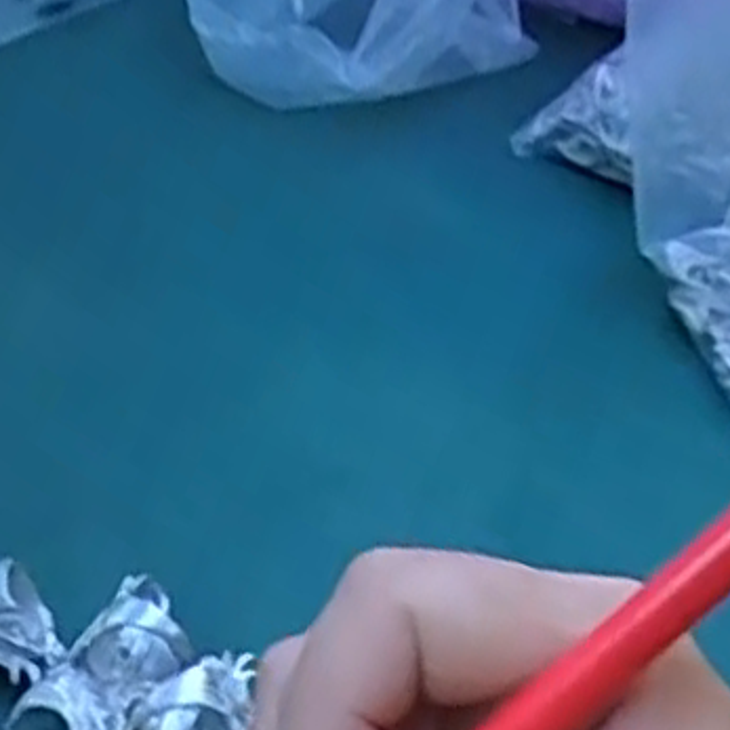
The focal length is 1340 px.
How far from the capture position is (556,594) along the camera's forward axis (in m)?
0.198

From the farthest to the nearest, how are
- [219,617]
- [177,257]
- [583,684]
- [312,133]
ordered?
[312,133] → [177,257] → [219,617] → [583,684]

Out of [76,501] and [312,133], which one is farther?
[312,133]

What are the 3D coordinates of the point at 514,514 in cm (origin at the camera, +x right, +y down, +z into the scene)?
(4.4, 4.4, 39.4)

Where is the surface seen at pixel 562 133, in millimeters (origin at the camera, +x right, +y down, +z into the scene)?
(73, -86, 504)

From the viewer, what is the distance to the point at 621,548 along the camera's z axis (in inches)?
15.15

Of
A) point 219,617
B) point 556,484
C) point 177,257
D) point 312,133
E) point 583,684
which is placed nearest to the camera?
point 583,684

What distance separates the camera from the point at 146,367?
0.421 meters

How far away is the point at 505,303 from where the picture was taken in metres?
0.450

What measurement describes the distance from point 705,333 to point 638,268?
3.1cm

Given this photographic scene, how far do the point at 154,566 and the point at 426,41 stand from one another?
0.818 feet

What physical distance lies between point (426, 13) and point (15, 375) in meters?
0.208

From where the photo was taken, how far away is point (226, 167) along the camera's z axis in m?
0.493

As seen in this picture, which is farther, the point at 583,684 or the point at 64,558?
the point at 64,558

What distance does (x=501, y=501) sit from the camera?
39.5 centimetres

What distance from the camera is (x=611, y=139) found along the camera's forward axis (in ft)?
1.590

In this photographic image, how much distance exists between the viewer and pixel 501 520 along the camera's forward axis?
15.42 inches

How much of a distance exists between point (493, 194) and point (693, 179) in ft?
0.236

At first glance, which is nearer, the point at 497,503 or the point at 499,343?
the point at 497,503

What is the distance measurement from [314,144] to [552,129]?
0.293 feet

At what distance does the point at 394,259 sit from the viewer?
0.469 m

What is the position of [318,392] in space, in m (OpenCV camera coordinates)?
(-0.015, 0.009, 0.420)

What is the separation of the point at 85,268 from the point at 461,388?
13.3 centimetres
